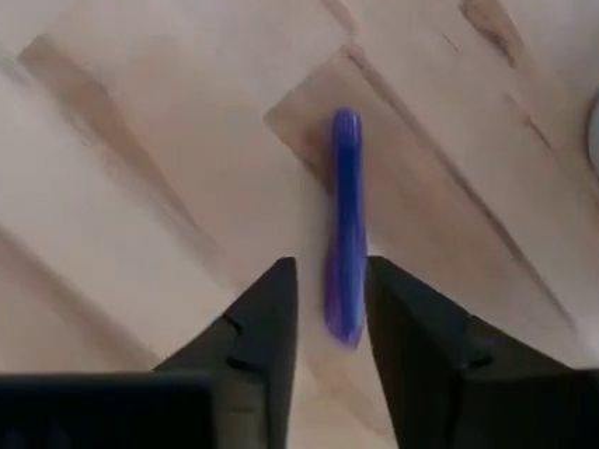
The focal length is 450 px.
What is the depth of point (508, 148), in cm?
17.1
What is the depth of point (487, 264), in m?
0.18
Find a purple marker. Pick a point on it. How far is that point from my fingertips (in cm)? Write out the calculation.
Where the fingertips would meet: at (336, 275), depth ≈ 10.9 cm
Purple marker: at (342, 222), depth ≈ 16.3 cm
Ahead = object depth - fingertip depth = 16.3 - 10.9 = 5.4 cm
Right of the fingertips ≈ 0.8 cm
Down from the fingertips ≈ -1.0 cm
Total distance = √(ahead² + right² + down²) = √(5.4² + 0.8² + (-1.0)²) = 5.5 cm
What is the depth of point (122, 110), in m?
0.15
